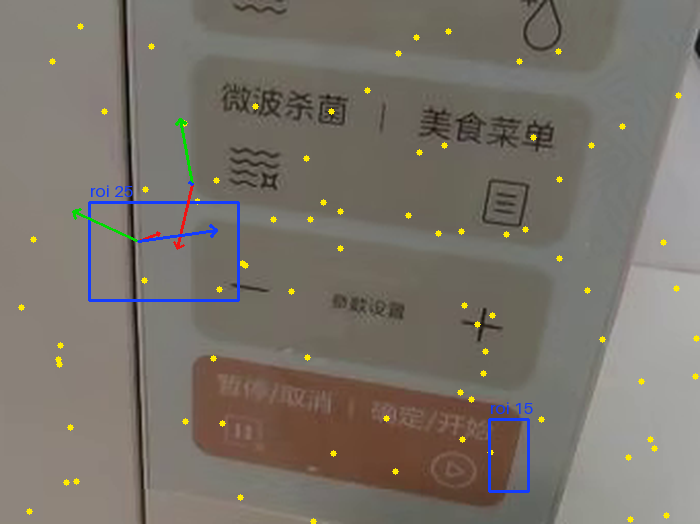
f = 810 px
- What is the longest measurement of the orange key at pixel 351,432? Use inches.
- 2.3 inches.
